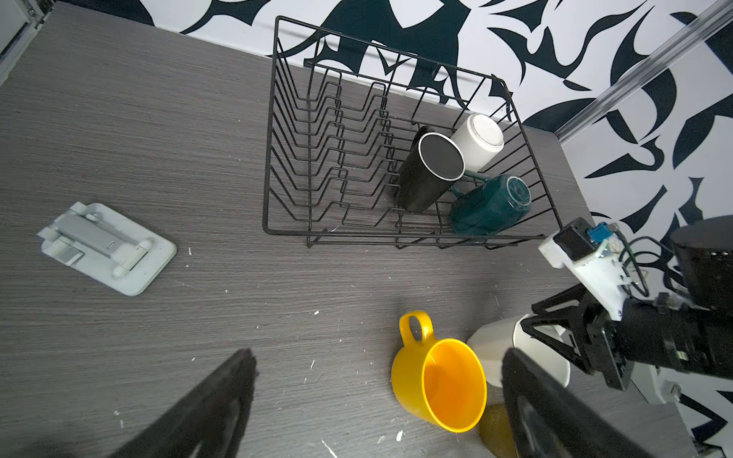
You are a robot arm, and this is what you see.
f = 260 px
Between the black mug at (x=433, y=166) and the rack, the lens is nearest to the black mug.
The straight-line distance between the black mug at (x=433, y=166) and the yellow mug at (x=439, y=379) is 28cm.
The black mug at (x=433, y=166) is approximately 8cm in width.
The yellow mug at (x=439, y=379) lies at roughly 36cm from the camera.
